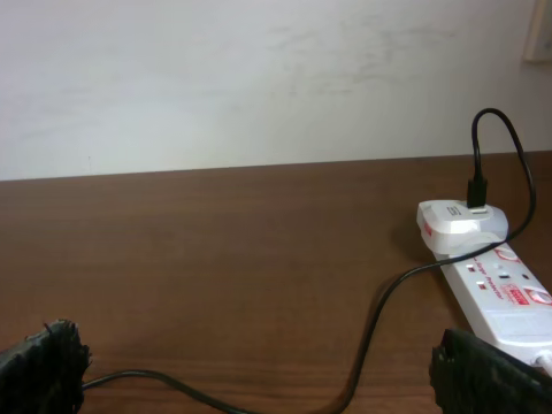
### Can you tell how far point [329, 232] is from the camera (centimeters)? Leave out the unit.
44.5

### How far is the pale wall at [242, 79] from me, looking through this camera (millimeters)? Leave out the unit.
570

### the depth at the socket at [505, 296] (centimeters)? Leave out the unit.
30.3

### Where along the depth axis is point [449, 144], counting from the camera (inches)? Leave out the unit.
24.3

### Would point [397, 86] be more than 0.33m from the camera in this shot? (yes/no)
Yes

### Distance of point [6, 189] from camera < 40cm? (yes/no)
No

